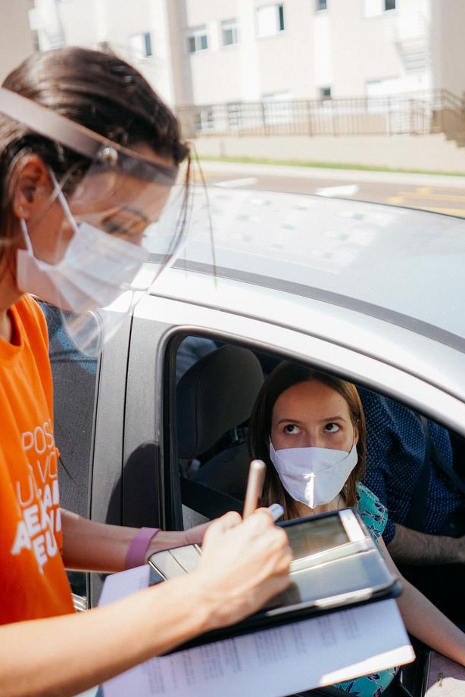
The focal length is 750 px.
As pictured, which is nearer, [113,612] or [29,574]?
[113,612]

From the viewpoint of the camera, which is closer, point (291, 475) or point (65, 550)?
point (65, 550)

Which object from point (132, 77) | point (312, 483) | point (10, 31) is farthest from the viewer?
point (10, 31)

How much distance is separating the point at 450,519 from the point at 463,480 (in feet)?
0.62

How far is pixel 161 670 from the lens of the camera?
3.48ft

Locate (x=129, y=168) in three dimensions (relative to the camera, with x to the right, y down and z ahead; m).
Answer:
(-0.14, -0.25, 1.06)

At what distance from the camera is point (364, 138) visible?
22.4 metres

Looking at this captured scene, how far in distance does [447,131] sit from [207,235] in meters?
22.9

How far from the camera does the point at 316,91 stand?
24.3 meters

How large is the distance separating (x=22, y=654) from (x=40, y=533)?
0.25m

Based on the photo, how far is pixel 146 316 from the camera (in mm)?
1545

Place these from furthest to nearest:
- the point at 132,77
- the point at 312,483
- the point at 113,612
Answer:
the point at 312,483
the point at 132,77
the point at 113,612

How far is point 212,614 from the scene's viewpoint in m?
0.91

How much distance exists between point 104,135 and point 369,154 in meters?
22.0

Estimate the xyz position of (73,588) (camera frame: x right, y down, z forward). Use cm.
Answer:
(-35, 53, 169)

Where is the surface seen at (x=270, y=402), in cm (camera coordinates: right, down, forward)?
(10, 14, 190)

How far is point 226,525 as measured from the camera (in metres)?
1.06

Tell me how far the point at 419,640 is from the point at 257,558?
108cm

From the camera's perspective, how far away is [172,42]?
27056mm

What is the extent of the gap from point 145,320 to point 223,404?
2.07 ft

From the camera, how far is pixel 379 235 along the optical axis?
6.16ft

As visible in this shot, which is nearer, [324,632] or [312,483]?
[324,632]

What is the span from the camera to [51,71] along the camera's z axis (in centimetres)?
102
